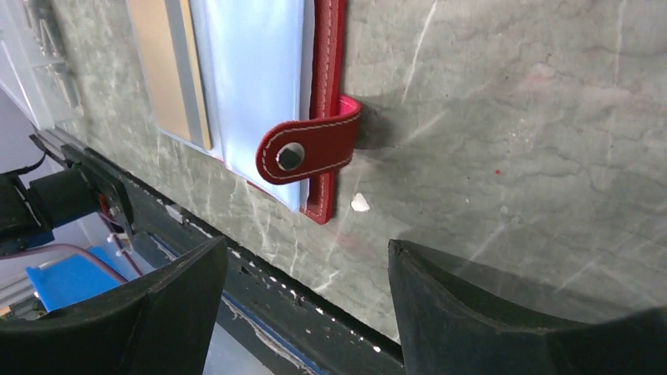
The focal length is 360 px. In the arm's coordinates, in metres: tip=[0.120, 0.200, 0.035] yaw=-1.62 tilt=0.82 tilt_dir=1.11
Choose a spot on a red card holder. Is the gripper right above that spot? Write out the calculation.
Red card holder: pixel (323, 134)
Going straight down, the gripper lands at: (347, 217)
Gap right in the image ≈ 0.008 m (measured in the arm's xy plane; from this camera angle, the point appears left of the landing spot)
Gap up in the image ≈ 0.049 m
Image right, in the arm's axes = (cos(yaw), sin(yaw)) = (cos(-1.62), sin(-1.62)) = (-0.049, -0.999)
Image up, in the arm's axes = (-sin(yaw), cos(yaw)) = (0.999, -0.049)
Move = gap right × image right + gap up × image up = 0.008 × (-0.049, -0.999) + 0.049 × (0.999, -0.049) = (0.049, -0.010) m
New position = tip + move = (0.120, 0.200) + (0.049, -0.010) = (0.169, 0.190) m
Length of the move = √(0.049² + (-0.010)²) = 0.050 m
Lined up (within 0.02 m)? 0.050 ≥ 0.02, so no
